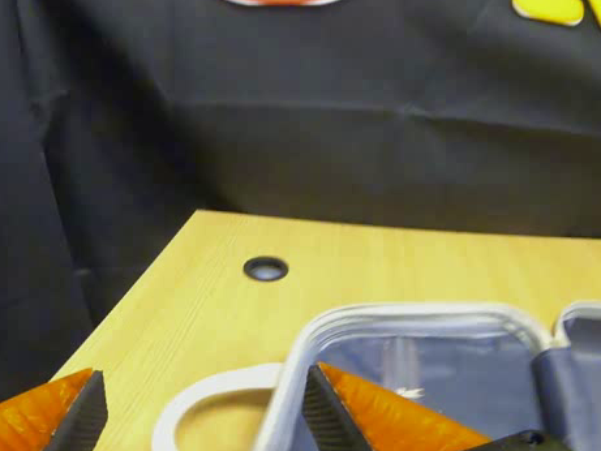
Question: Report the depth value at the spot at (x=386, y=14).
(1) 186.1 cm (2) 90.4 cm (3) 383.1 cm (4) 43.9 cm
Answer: (4)

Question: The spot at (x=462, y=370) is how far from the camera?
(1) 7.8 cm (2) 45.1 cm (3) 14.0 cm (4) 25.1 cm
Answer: (4)

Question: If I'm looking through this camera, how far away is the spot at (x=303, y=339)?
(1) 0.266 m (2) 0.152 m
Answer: (1)

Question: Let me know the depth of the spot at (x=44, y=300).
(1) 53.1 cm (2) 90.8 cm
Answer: (1)

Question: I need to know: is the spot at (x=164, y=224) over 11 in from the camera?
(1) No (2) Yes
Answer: (2)

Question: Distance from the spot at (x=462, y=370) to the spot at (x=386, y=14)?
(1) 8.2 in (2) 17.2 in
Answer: (2)

